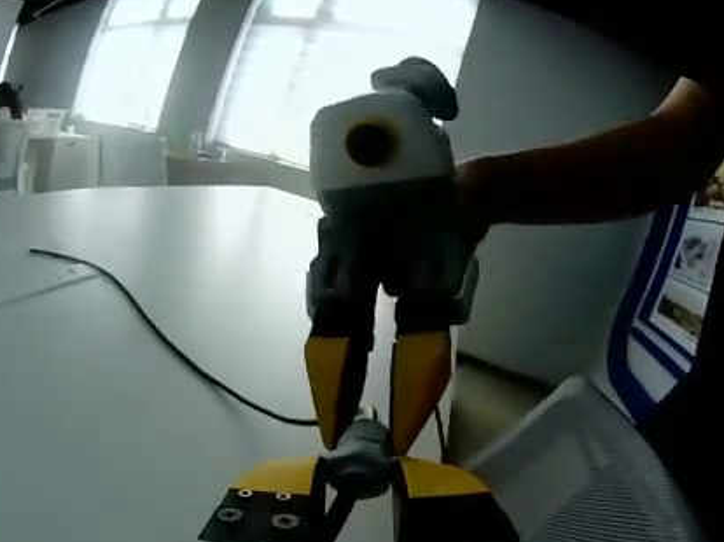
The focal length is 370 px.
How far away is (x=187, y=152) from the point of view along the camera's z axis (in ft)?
8.090

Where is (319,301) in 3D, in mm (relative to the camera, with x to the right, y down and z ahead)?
(-21, 15, 178)

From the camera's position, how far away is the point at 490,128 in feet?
7.044

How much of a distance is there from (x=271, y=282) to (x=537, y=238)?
78.41 inches

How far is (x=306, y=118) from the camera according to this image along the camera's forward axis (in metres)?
2.589

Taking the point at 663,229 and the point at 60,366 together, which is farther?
the point at 663,229

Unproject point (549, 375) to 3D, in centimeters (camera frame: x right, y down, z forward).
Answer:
(135.3, 73.0, 233.7)

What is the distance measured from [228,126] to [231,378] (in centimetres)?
292.6

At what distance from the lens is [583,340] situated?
7.213ft

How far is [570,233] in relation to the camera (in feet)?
6.939

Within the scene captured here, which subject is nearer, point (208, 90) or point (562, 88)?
point (562, 88)

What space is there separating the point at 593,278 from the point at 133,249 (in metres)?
2.473

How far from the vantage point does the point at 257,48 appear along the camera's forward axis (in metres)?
2.614

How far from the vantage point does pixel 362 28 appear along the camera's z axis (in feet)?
7.694

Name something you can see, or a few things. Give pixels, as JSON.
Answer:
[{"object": "small grey plastic cable gland", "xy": [355, 462]}]

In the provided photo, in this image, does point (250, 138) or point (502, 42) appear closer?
point (502, 42)

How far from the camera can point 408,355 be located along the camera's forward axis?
14.6 centimetres

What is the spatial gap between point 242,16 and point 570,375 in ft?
12.752
